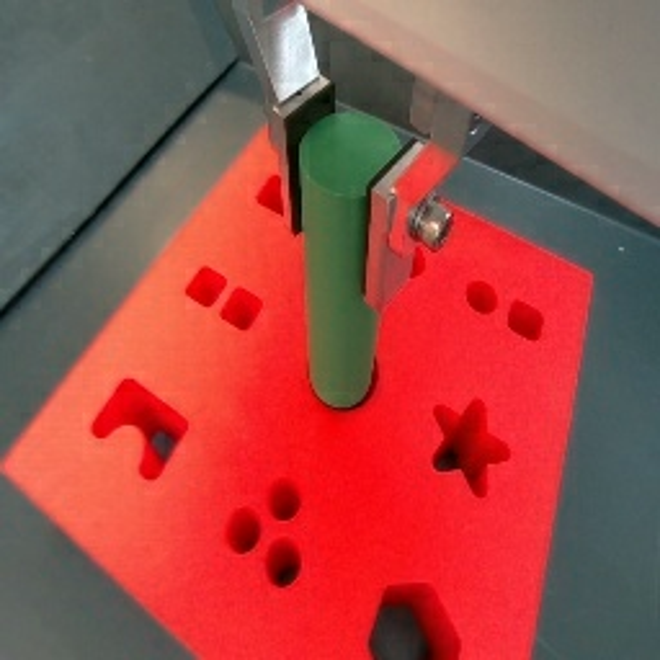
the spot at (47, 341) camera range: 10 in
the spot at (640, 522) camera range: 9 in
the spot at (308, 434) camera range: 7 in
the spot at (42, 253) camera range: 11 in
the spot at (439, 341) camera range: 8 in
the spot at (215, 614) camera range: 6 in
